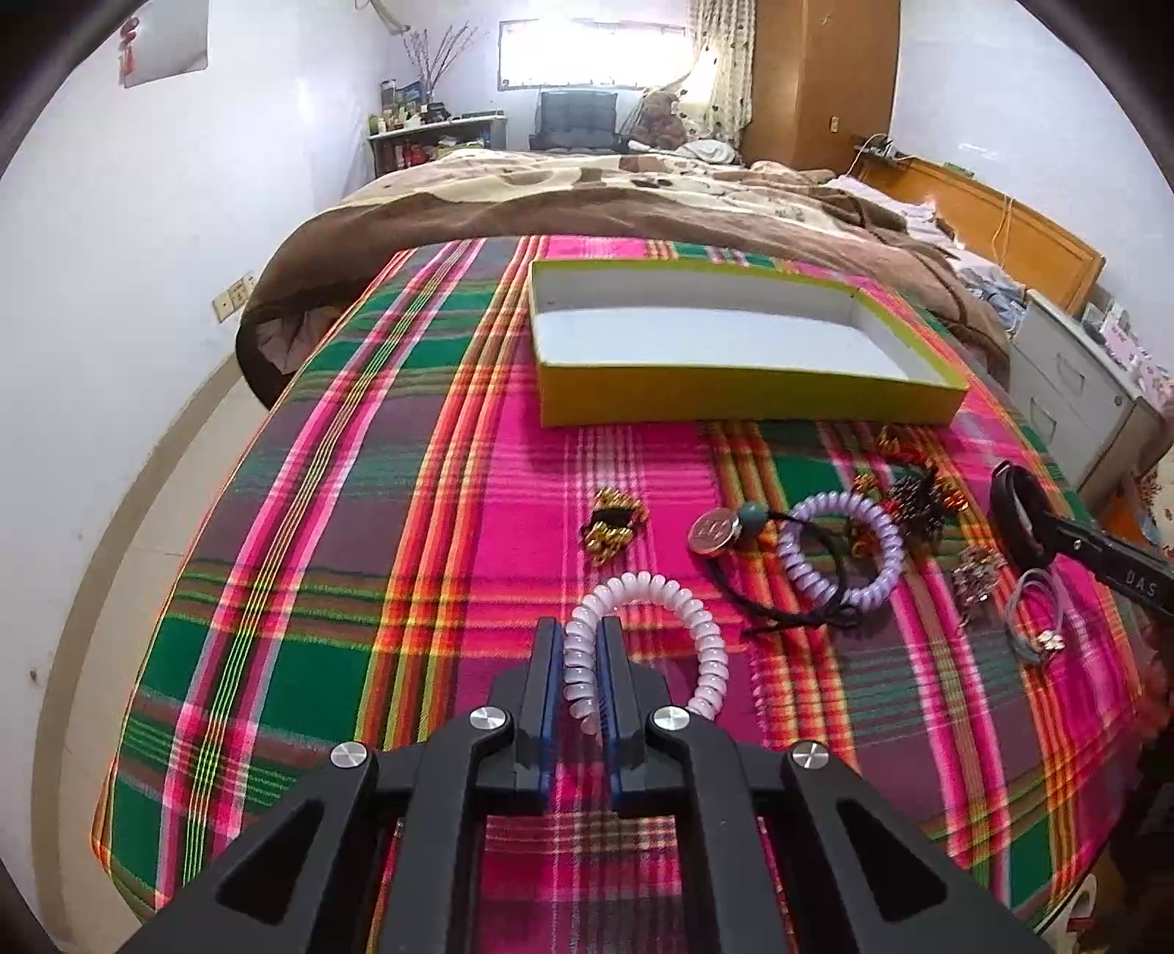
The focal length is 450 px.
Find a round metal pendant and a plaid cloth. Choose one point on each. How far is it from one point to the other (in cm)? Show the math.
Round metal pendant: pixel (715, 528), depth ≈ 16.3 cm
Plaid cloth: pixel (385, 548), depth ≈ 16.2 cm
Gap across the image ≈ 12.5 cm
Depth gap = 16.3 − 16.2 = 0.1 cm
Total distance = √(gap across the image² + depth gap²) = √(12.5² + 0.1²) = 12.5 cm
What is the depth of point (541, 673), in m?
0.10
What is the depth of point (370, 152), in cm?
171.5
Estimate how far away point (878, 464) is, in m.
0.20
